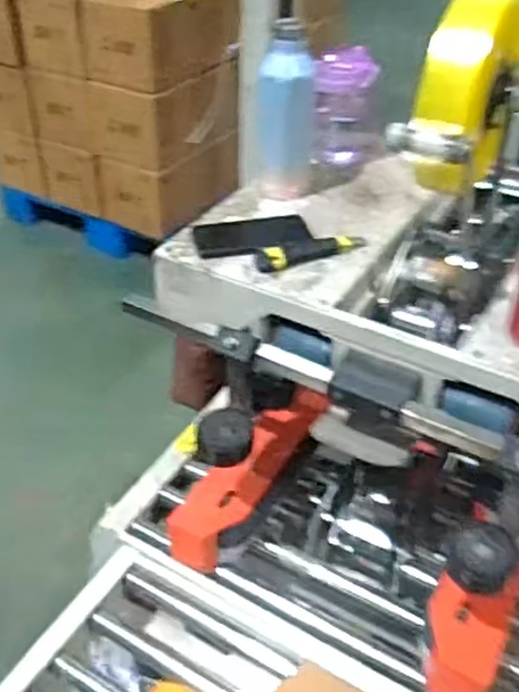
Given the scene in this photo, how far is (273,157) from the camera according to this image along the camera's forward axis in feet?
3.493

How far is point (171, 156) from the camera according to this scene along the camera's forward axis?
7.648 ft

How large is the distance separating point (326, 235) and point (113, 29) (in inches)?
54.49

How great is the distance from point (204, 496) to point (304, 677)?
512 millimetres

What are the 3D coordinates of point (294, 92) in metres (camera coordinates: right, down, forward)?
(0.047, -0.347, 0.994)

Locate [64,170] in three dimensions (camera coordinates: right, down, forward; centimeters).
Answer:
(-69.5, -62.6, 256.1)

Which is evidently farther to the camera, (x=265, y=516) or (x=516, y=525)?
(x=265, y=516)

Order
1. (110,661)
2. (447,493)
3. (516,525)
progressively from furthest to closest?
(110,661) → (447,493) → (516,525)

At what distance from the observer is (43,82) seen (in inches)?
95.04

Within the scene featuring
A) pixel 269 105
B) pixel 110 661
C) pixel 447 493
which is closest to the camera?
pixel 269 105

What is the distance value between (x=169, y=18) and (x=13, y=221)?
105.4cm

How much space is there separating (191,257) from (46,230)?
184.0 cm

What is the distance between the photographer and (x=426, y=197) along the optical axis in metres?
1.120

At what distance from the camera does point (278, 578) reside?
107.1 cm

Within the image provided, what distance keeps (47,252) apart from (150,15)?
3.171 feet

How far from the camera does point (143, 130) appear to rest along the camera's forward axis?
2.287 m

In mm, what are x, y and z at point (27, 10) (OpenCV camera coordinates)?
(-730, -1057, 2252)

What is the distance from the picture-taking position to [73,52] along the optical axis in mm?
2292

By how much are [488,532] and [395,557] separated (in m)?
0.293

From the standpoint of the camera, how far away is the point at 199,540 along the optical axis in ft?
3.300

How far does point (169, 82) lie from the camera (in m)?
2.169

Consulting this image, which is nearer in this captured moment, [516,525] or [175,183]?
[516,525]

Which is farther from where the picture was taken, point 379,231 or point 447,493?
point 447,493
